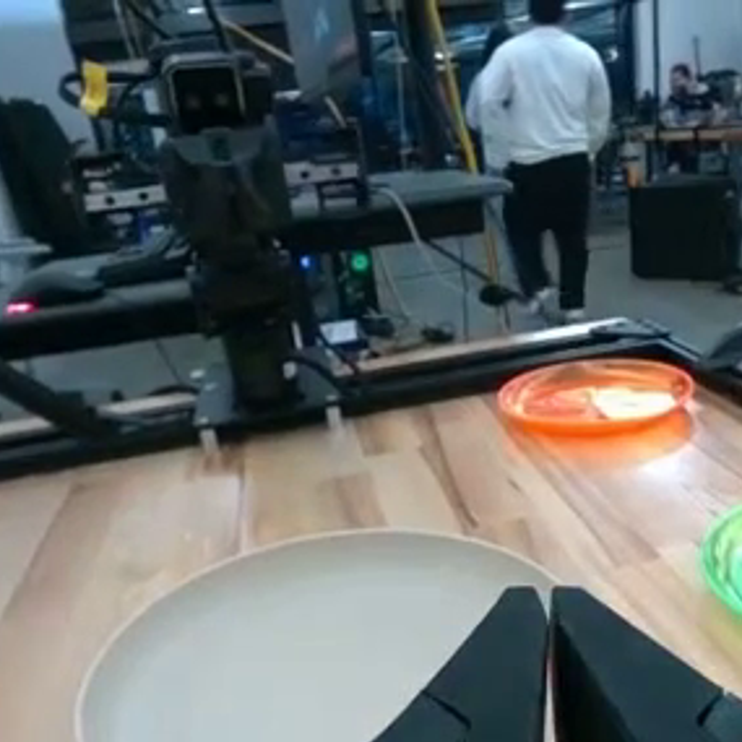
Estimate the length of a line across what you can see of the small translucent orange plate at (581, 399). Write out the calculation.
Actual size ~ 15.6 cm
Opposite edges: (498, 397), (691, 397)
Apparent size = 691 - 498 = 193 px
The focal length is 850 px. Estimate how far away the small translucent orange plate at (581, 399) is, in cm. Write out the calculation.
Depth = focal length * actual size / apparent size = 850 * 15.6 / 193 = 68.7 cm
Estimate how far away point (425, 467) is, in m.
0.617
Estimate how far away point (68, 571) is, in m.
0.529
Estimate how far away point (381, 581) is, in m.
0.413
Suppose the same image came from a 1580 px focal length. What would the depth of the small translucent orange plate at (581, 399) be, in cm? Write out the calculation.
Depth = focal length * actual size / apparent size = 1580 * 15.6 / 193 = 127.7 cm
